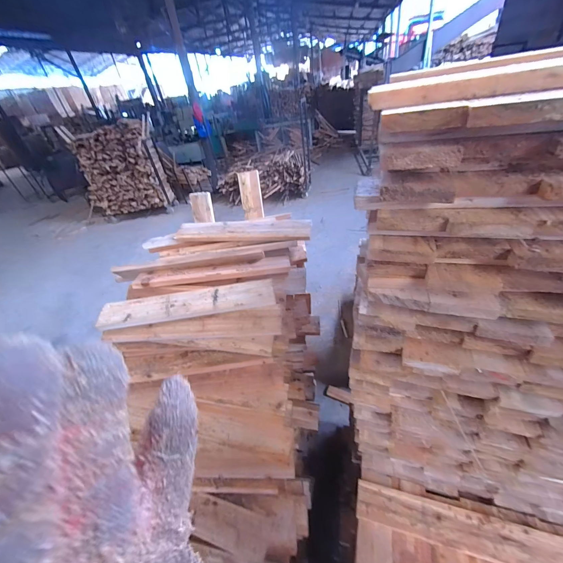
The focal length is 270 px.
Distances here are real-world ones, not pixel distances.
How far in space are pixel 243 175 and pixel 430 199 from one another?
2.964ft

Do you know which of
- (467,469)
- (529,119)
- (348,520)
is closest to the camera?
(529,119)

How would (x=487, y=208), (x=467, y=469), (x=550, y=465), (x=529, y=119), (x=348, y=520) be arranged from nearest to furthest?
1. (x=529, y=119)
2. (x=487, y=208)
3. (x=550, y=465)
4. (x=467, y=469)
5. (x=348, y=520)

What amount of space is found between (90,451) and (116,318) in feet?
2.55

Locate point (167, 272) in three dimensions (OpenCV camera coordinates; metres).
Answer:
(-0.361, -0.029, 0.843)

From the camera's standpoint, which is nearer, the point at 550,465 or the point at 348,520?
the point at 550,465

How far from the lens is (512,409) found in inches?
17.56

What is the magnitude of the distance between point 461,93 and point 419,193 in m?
0.11

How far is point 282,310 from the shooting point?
0.75 meters

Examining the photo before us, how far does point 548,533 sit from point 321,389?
121.9 cm

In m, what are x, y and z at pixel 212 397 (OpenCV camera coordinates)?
(-0.190, 0.319, 0.735)

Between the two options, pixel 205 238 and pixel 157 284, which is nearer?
pixel 157 284

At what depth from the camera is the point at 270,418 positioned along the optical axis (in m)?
0.70

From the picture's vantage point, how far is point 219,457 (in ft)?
2.35

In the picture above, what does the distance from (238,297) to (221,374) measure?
219 mm

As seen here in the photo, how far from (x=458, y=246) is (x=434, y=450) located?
53.9 cm

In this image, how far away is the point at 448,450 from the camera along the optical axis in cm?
60.9

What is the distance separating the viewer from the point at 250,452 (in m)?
0.70

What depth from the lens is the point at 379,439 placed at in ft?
2.17

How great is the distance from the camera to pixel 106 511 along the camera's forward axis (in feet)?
0.23

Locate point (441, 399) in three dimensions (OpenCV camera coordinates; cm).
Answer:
(30.5, 22.6, 51.5)

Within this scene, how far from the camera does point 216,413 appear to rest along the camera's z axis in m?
0.73

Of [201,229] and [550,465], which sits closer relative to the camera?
[550,465]
